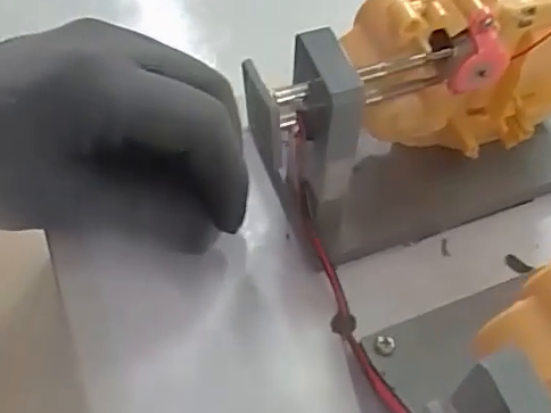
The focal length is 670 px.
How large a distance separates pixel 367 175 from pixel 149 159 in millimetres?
80

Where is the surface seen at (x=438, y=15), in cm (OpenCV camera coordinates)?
(4.8, -5.6, 19.0)

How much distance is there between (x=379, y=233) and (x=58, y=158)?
4.33 inches

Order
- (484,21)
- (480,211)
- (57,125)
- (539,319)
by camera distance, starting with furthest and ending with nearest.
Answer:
(480,211)
(57,125)
(484,21)
(539,319)

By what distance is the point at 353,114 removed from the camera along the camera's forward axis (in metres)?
0.177

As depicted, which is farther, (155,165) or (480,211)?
(480,211)

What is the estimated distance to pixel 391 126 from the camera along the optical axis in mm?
219

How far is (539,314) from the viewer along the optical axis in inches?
6.21

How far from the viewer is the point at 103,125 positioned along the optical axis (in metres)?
0.208

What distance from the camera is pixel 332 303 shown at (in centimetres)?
23.0

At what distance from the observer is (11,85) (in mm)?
203

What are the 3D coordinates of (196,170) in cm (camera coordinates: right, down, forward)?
(-2.5, -1.2, 21.4)

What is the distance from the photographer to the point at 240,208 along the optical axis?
0.221 meters

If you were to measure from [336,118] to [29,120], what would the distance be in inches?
3.77

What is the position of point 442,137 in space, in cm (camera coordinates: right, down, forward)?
(6.3, -2.6, 24.9)

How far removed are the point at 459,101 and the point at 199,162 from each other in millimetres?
94

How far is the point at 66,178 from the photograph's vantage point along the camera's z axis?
0.216 meters

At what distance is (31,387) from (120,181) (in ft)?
0.400

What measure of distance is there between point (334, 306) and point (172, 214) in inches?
2.49

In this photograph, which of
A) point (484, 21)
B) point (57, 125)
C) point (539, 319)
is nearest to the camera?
point (539, 319)

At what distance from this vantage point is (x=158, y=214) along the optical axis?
22.2 centimetres

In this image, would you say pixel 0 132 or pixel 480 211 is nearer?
pixel 0 132

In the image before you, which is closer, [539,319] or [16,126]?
[539,319]
